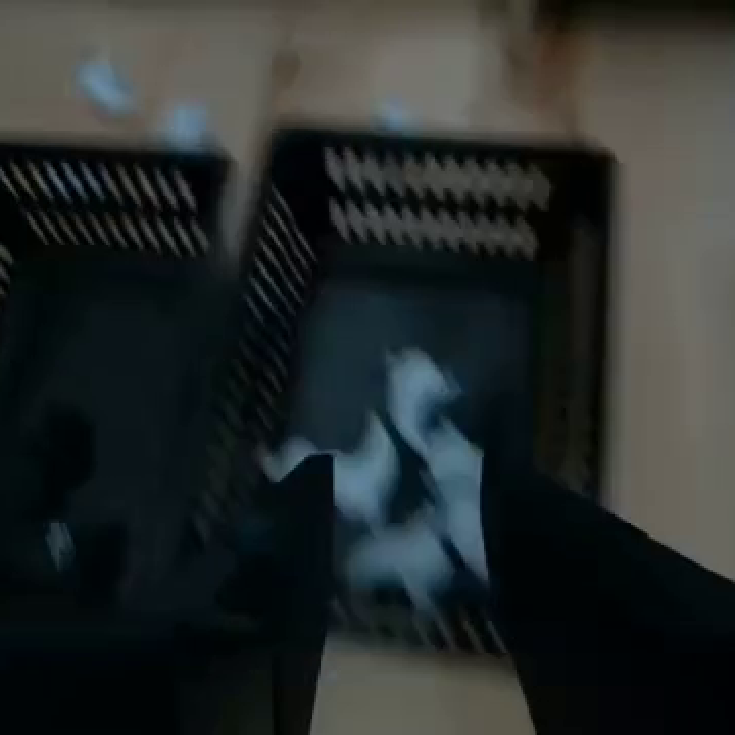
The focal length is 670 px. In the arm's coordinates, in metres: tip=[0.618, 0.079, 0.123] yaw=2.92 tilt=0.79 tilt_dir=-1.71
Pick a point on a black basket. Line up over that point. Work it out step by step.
Black basket: pixel (429, 243)
Spot straight below the gripper: (403, 573)
Offset right in the image ≈ 0.015 m
Offset up in the image ≈ 0.117 m
Image right, in the arm's axes = (cos(yaw), sin(yaw)) = (cos(2.92), sin(2.92)) = (-0.976, 0.220)
Image up, in the arm's axes = (-sin(yaw), cos(yaw)) = (-0.220, -0.976)
Move = offset right × image right + offset up × image up = 0.015 × (-0.976, 0.220) + 0.117 × (-0.220, -0.976) = (-0.040, -0.111) m
Target = tip + move = (0.618, 0.079) + (-0.040, -0.111) = (0.578, -0.032) m
Distance to move = √((-0.040)² + (-0.111)²) = 0.118 m
Lined up before the move (within 0.02 m)? 0.118 ≥ 0.02, so no
